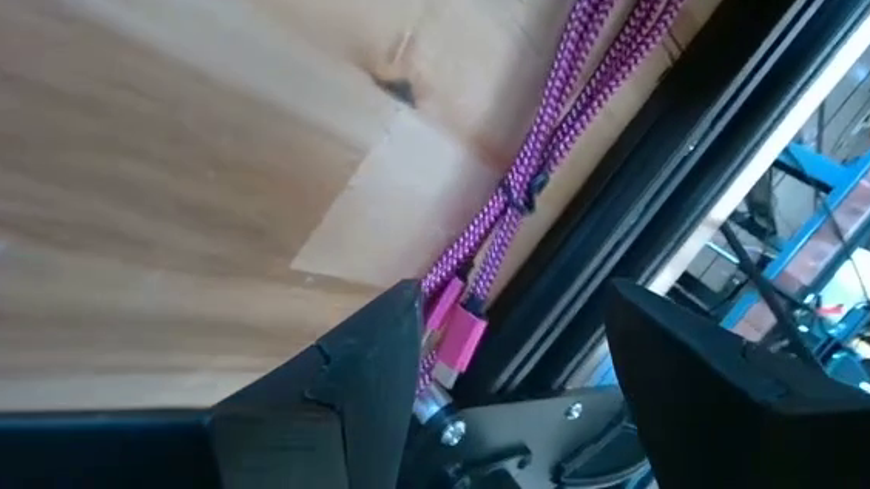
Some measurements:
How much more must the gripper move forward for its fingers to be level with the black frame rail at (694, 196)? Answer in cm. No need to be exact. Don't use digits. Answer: Ten centimetres.
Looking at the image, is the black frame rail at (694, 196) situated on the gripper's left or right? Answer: Right.
